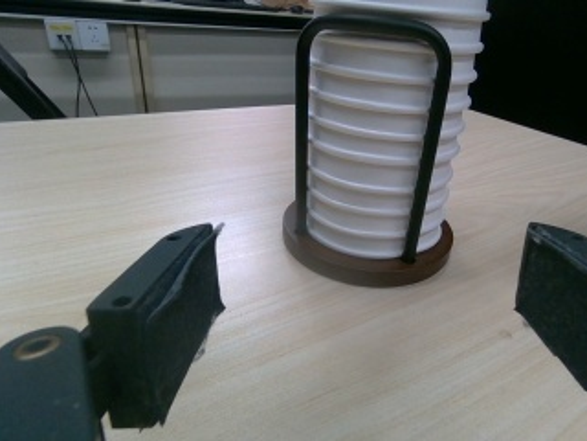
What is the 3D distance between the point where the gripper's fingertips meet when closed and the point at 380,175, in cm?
8.8

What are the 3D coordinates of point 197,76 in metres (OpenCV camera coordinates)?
(-0.373, -0.564, 1.594)

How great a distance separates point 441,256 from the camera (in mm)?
221

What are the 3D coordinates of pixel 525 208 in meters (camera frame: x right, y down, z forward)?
(0.189, -0.010, 0.307)

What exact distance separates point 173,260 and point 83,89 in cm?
158.2

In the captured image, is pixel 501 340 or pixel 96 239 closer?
pixel 501 340

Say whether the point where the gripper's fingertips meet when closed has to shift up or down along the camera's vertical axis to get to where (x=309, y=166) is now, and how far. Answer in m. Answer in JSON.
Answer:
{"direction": "up", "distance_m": 0.036}

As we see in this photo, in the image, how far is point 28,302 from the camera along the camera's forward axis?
197 mm

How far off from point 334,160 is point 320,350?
0.091 m

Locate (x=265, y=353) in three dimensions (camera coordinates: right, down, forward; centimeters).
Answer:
(-1.2, 5.7, 17.2)

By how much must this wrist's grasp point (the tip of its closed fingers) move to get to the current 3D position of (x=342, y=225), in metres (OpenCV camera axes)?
(0.007, -0.005, 0.099)

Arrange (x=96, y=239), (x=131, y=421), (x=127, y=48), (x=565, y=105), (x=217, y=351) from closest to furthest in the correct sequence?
(x=131, y=421) → (x=217, y=351) → (x=96, y=239) → (x=565, y=105) → (x=127, y=48)

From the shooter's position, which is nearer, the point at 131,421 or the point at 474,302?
the point at 131,421

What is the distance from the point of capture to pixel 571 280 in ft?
0.242

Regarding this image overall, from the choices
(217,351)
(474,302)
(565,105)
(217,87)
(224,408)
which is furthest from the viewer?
(217,87)

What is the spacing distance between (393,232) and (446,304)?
0.047m

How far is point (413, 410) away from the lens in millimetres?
148

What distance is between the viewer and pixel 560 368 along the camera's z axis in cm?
16.5

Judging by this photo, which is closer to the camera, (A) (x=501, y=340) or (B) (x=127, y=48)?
(A) (x=501, y=340)

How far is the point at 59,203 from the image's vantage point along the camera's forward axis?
0.284 m

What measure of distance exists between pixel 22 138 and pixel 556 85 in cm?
89.9

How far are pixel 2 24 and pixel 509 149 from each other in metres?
1.477

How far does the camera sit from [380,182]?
0.635 feet

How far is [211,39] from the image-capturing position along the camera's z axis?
1.555m

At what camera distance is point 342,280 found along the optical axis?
215 millimetres

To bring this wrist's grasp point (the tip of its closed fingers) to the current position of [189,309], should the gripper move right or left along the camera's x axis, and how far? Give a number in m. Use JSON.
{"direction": "left", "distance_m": 0.041}

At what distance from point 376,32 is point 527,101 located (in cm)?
83.1
